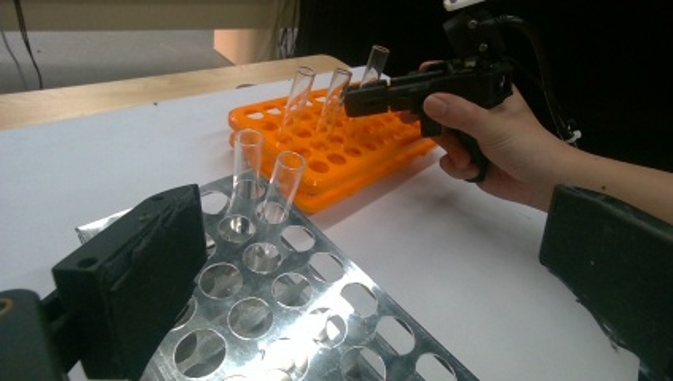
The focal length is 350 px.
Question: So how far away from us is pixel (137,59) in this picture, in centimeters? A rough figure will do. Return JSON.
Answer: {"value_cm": 188}

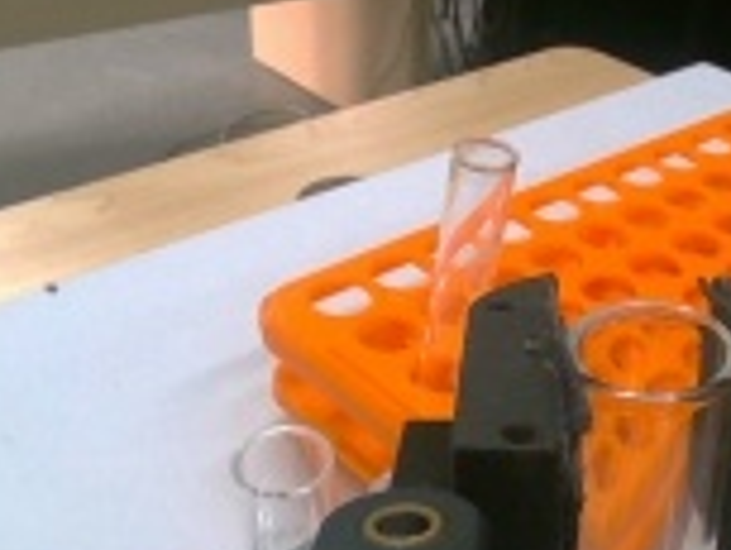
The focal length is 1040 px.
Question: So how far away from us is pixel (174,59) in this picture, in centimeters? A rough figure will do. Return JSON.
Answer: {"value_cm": 243}

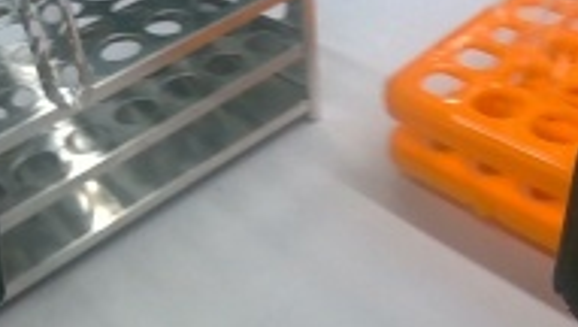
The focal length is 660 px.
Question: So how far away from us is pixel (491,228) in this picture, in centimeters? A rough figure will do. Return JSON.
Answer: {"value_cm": 26}

